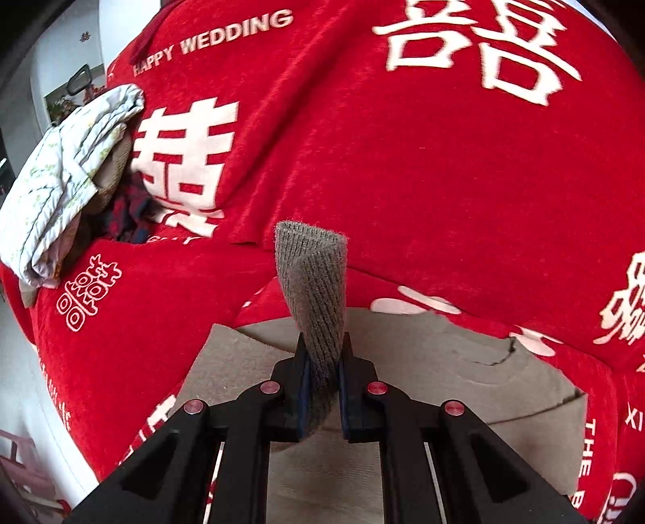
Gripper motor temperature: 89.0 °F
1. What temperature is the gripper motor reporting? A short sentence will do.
The gripper motor is reporting 89.0 °F.
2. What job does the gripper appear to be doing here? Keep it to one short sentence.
It seems to be picking up or folding clothes.
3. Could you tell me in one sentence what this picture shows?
A black two-jawed gripper holds a ribbed grey-brown knit piece above a taupe garment lying on red fabric printed with white characters, with a pile of clothes off to the left.
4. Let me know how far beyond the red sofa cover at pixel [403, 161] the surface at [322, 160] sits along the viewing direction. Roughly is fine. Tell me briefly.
Just about 5cm.
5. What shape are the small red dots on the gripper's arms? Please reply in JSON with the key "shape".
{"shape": "round"}
